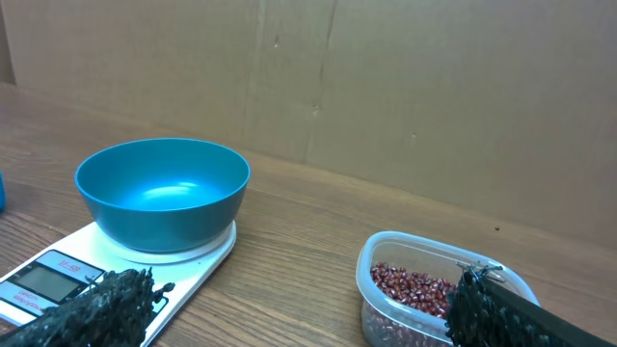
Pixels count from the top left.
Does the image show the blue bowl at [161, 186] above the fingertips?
yes
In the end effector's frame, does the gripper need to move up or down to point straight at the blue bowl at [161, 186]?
down
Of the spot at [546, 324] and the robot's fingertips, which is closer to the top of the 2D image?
the robot's fingertips
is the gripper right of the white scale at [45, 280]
yes
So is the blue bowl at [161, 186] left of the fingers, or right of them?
left
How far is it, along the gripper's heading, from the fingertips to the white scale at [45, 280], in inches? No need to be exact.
about 5 in
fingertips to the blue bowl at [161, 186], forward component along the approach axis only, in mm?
about 279 mm
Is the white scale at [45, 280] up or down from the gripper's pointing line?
down
